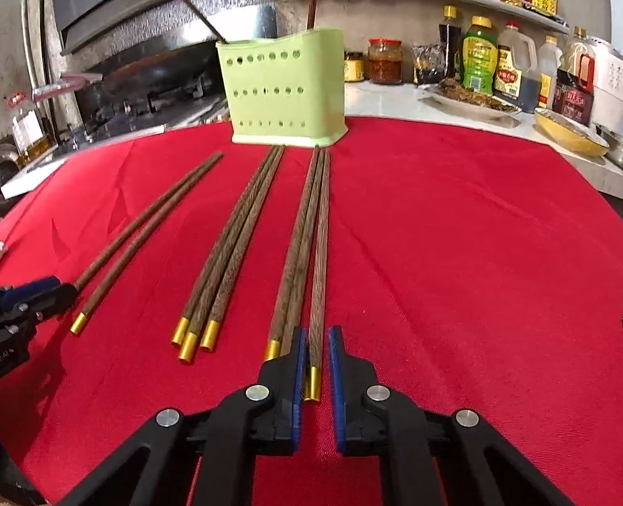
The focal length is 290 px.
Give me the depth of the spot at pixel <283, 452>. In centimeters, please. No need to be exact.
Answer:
Estimated at 6 centimeters.
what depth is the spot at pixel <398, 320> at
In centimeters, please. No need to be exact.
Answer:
Close to 14 centimeters.
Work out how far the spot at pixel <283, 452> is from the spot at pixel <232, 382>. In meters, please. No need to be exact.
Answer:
About 0.07 meters, straight-line.
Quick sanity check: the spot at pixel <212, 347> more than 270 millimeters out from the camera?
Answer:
No
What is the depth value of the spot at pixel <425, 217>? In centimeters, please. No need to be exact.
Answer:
Looks like 20 centimeters.
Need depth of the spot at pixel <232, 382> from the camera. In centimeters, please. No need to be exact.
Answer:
Around 12 centimeters.
